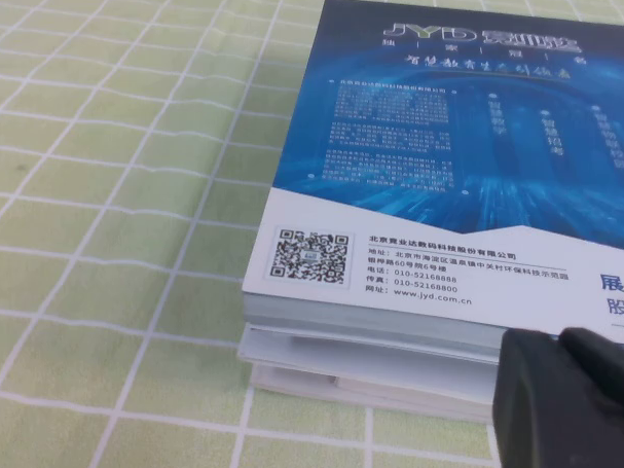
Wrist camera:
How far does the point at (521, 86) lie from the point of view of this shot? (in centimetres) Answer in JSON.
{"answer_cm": 34.1}

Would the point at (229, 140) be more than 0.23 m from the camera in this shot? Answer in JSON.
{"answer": true}

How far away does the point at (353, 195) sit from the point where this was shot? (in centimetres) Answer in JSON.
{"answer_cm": 26.0}

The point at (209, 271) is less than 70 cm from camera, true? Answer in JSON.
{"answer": true}

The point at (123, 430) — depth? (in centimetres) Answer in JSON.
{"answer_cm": 23.2}

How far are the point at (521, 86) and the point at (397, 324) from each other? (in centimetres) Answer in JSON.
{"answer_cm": 18.6}

